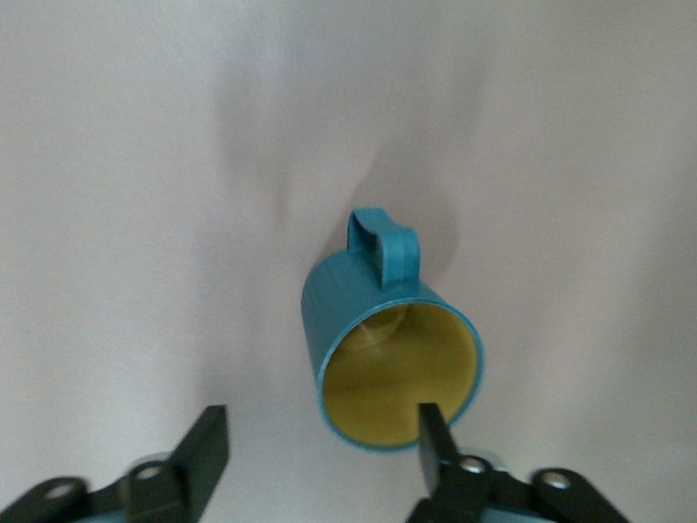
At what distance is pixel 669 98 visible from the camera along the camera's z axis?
11.11 inches

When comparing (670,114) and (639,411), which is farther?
(639,411)

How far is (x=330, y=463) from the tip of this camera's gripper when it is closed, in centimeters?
17.7

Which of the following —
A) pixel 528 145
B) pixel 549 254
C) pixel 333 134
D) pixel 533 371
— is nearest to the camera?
pixel 333 134

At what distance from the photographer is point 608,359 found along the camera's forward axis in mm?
335

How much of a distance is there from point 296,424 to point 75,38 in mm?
262

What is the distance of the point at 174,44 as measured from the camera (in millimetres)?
215

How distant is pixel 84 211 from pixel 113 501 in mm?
173

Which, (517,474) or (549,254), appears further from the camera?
(517,474)

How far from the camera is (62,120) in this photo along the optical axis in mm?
213

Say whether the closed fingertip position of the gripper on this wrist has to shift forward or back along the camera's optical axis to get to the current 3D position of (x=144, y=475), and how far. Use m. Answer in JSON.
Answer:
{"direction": "back", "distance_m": 0.056}

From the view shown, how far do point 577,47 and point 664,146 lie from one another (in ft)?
0.329

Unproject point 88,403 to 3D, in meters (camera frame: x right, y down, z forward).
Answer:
(-0.166, 0.089, 0.265)

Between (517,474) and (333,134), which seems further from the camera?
(517,474)

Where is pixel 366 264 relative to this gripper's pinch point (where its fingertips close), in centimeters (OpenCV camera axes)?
(1.9, -5.9, 6.6)

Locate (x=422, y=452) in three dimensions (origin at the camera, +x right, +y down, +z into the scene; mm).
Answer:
(24, 65, 144)

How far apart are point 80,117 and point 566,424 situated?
0.405 m

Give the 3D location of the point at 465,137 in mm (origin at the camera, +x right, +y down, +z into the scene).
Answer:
(71, -78, 262)

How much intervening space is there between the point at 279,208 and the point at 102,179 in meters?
0.096

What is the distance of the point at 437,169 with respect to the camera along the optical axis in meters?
0.265

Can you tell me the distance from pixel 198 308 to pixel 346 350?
0.095 meters

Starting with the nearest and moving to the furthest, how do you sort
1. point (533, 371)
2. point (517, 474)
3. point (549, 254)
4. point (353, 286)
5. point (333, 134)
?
point (353, 286)
point (333, 134)
point (549, 254)
point (533, 371)
point (517, 474)

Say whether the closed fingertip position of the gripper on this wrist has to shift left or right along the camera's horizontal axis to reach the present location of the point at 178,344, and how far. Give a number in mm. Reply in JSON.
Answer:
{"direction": "left", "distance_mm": 97}

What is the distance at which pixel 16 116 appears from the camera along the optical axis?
20.8cm

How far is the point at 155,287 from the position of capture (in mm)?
248

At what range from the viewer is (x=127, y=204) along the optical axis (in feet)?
0.763

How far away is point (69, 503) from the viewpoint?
97mm
